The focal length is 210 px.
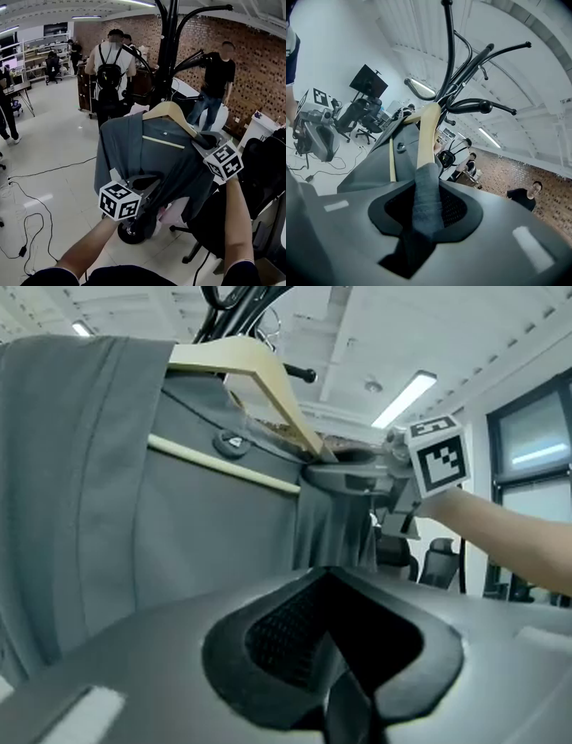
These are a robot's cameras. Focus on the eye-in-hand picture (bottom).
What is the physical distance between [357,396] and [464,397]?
1425 mm

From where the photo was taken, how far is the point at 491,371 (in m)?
1.204

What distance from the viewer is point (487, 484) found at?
1.664m

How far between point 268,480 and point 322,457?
84 mm

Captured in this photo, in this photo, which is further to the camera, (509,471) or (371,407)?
(371,407)

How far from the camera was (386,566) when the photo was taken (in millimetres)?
976

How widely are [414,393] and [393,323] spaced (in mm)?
697

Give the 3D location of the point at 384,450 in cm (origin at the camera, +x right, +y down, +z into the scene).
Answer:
(12.4, -7.9, 24.2)

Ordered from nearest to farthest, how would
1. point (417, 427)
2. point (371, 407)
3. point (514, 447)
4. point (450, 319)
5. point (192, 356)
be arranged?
point (192, 356)
point (417, 427)
point (450, 319)
point (514, 447)
point (371, 407)

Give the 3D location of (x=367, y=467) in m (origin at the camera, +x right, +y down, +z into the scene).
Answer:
(0.092, -0.053, 0.227)

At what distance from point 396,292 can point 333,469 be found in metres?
1.899

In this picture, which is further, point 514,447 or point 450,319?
point 514,447

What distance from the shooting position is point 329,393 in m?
2.426

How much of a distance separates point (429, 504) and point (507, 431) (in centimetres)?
271.5

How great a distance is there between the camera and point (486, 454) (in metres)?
1.668

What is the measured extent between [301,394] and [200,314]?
1.708m

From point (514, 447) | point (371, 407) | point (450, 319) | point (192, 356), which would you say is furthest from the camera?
point (371, 407)

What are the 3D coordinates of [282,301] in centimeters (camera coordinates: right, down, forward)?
(-10.5, -148.0, 106.4)

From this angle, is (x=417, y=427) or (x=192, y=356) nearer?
(x=192, y=356)

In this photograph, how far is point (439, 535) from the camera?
226.4 cm

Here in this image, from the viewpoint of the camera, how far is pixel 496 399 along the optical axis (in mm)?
1390

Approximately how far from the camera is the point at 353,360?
1885 mm

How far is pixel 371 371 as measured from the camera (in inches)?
77.68
